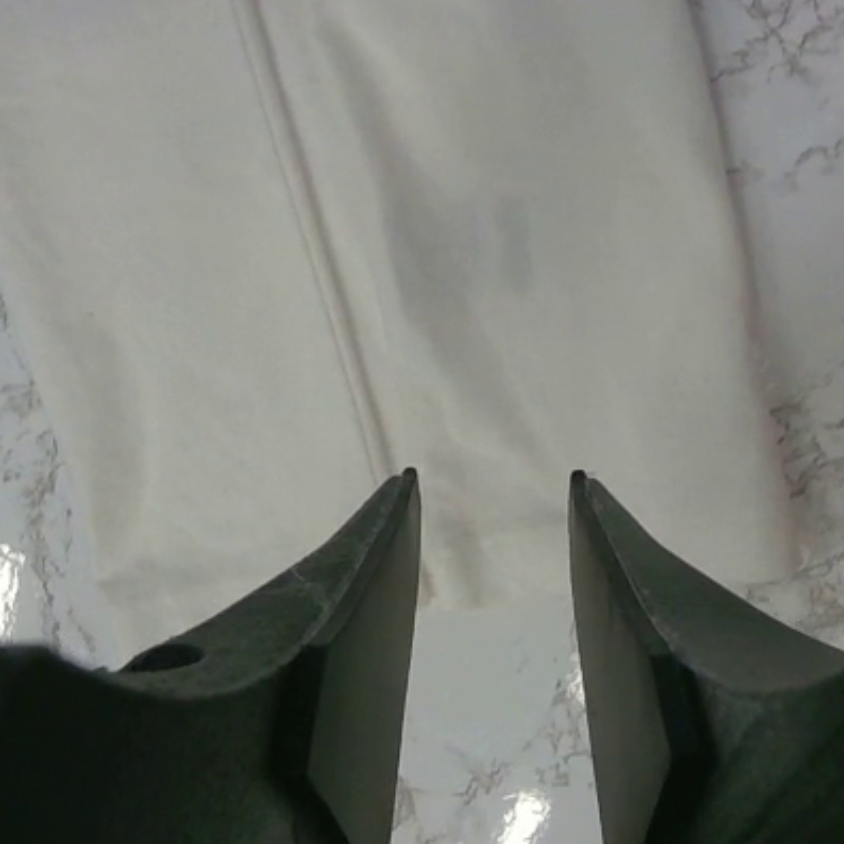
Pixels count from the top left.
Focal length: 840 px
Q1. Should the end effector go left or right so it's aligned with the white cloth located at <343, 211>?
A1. left

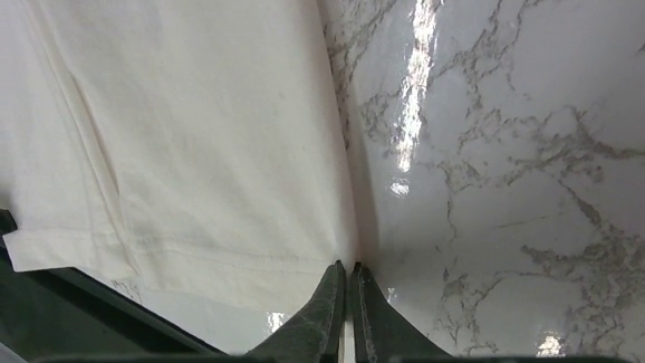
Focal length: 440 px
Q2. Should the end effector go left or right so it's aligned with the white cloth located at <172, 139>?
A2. left

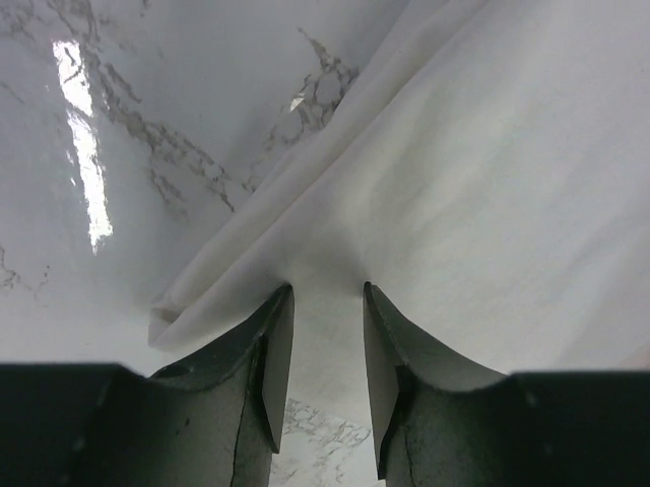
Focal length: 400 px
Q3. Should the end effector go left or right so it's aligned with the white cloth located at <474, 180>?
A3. right

